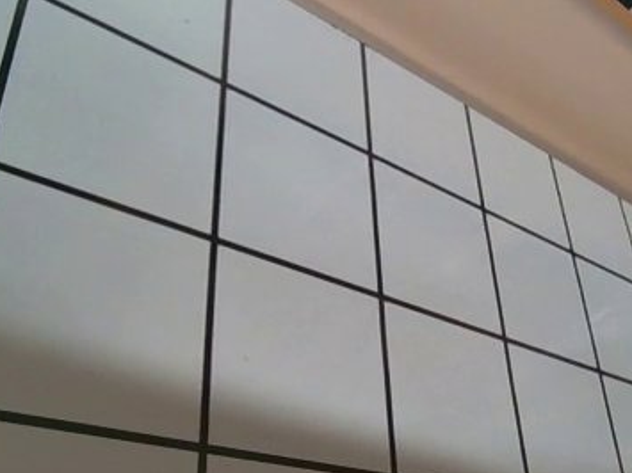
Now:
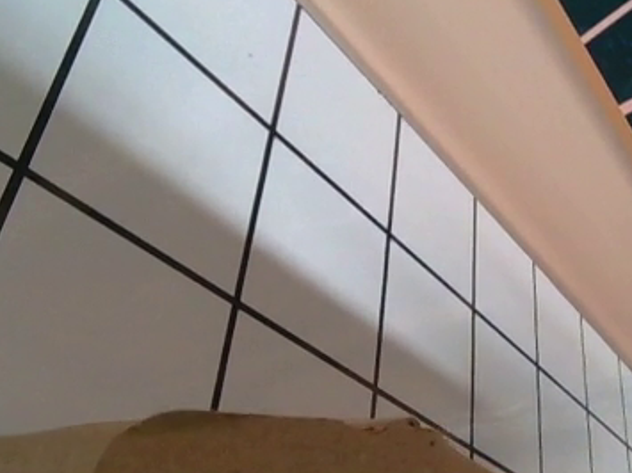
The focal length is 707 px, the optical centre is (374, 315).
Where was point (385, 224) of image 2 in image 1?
[365, 147]
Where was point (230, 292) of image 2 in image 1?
[207, 232]
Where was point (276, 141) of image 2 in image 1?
[230, 92]
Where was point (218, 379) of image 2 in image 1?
[209, 311]
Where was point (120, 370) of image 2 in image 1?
[108, 316]
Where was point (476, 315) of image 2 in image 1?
[488, 215]
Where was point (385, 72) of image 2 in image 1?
[338, 6]
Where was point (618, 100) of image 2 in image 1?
out of view
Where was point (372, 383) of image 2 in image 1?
[379, 294]
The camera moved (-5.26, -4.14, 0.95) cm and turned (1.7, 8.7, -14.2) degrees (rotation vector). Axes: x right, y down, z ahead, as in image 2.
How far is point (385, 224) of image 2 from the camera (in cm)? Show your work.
Same point in image 1: (365, 147)
Lens distortion: small
With the camera's turn undone = (365, 147) rotated by (-1.7, -8.7, 14.2) degrees = (297, 157)
Parallax in x = 297 - 385 = -88 px
Pixels from centre = 297 - 374 = -77 px
Depth = (focal length · move right - pixels from centre · move ahead) / parallax = (707 · (-5.26) - (-77) · 0.95) / (-88) = (-3718.82 - (-73.15)) / (-88) = -3645.67 / (-88) = 41.4 cm
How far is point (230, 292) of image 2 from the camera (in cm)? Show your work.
Same point in image 1: (207, 232)
Lens distortion: small
With the camera's turn undone = (207, 232) rotated by (-1.7, -8.7, 14.2) degrees = (115, 196)
Parallax in x = 115 - 230 = -115 px
Pixels from centre = 115 - 374 = -259 px
Depth = (focal length · move right - pixels from centre · move ahead) / parallax = (707 · (-5.26) - (-259) · 0.95) / (-115) = (-3718.82 - (-246.05)) / (-115) = -3472.77 / (-115) = 30.2 cm
